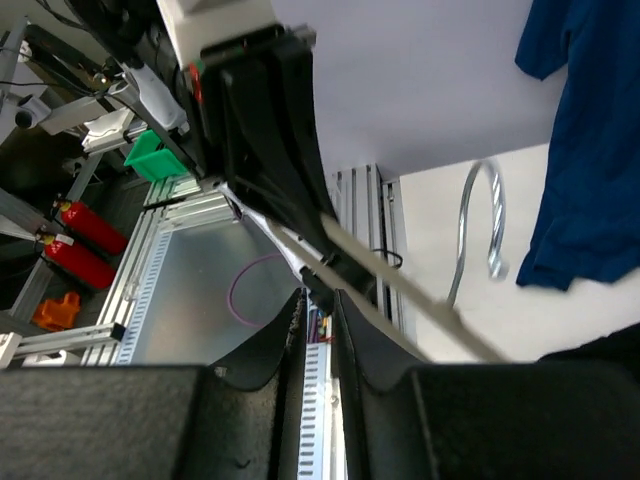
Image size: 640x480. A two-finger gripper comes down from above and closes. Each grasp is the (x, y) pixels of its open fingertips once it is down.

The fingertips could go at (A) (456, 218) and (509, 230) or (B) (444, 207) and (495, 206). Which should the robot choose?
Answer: A

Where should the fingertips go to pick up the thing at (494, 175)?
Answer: [[453, 225], [511, 226]]

